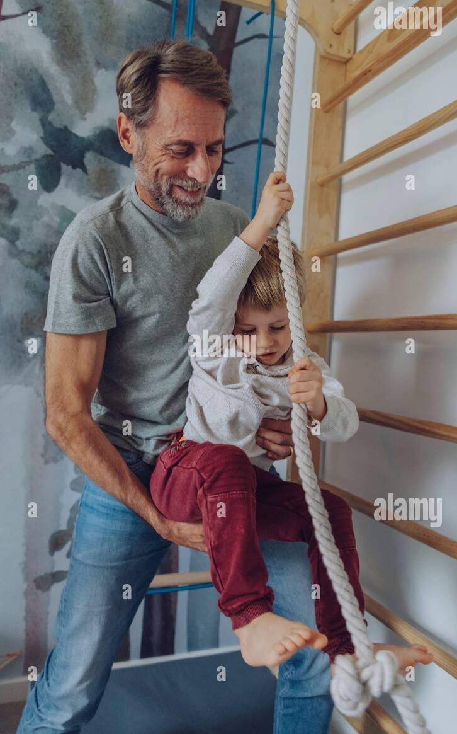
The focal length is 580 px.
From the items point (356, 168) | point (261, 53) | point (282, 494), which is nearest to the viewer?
point (282, 494)

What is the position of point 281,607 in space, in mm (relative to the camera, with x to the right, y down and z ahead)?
(111, 509, 1220)

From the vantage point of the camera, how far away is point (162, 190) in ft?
4.06

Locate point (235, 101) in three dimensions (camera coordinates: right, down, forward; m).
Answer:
(0.02, -0.83, 1.83)

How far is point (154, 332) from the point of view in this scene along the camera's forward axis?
130 centimetres

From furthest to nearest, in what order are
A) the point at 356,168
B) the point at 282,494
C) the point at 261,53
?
1. the point at 261,53
2. the point at 356,168
3. the point at 282,494

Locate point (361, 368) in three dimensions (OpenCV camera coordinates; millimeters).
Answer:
(336, 3, 1474)

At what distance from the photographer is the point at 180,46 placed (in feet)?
3.98

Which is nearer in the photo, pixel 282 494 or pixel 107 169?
pixel 282 494

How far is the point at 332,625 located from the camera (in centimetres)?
104

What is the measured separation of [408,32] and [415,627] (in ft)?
4.14

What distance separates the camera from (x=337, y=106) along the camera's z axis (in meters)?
1.57

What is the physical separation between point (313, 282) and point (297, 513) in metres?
0.68

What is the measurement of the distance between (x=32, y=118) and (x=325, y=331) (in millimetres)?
1005

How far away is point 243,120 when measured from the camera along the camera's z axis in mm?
1844

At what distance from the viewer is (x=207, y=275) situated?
111cm

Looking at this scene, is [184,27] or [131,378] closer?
[131,378]

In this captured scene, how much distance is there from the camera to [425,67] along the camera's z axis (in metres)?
1.27

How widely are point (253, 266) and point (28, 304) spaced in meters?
0.83

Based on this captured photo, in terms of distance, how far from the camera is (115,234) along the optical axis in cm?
125

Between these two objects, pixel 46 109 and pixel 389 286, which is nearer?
pixel 389 286

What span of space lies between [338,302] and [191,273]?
48 centimetres

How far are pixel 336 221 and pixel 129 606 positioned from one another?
1107 mm
